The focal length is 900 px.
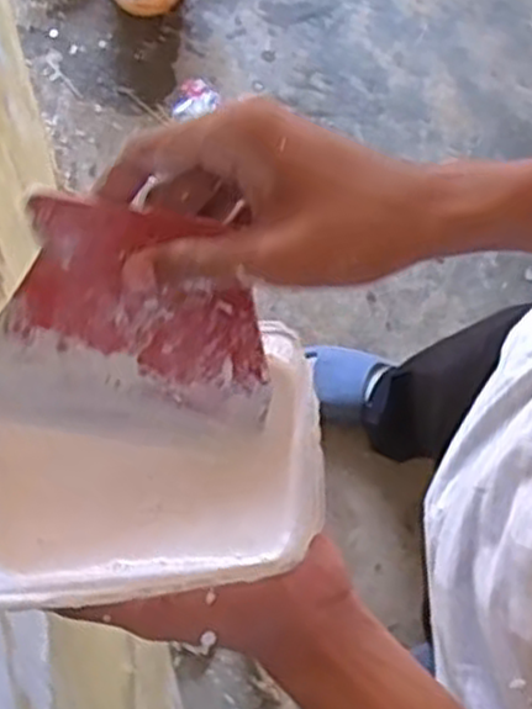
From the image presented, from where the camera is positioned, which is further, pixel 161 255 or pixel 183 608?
pixel 183 608

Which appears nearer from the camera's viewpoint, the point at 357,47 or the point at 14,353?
the point at 14,353

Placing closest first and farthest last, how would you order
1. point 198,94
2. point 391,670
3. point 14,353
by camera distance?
point 14,353 < point 391,670 < point 198,94

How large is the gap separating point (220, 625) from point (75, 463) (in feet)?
0.35

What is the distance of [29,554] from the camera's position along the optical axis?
17.23 inches

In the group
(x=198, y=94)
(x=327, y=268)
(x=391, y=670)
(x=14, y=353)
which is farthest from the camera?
(x=198, y=94)

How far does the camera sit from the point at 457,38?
5.336 ft

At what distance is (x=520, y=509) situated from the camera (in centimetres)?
45.5

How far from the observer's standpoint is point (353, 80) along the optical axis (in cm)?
159.9

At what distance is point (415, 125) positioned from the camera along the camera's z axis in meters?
1.59

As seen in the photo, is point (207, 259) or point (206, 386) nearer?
point (207, 259)

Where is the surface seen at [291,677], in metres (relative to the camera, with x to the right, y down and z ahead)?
(0.012, 0.144, 0.423)

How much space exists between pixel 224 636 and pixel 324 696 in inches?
2.01

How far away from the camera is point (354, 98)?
159.6 centimetres

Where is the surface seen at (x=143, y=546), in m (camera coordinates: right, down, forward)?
(-0.058, 0.091, 0.443)

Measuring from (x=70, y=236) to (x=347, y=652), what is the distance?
0.23 meters

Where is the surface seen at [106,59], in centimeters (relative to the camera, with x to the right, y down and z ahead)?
(-29.2, -53.9, 160.9)

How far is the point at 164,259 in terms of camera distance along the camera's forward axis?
0.36m

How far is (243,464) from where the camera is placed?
45.3 cm

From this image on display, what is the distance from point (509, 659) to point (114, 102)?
1362 millimetres

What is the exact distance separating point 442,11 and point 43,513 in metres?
1.45

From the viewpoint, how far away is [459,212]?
0.35 meters

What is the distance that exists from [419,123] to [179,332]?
1309 mm
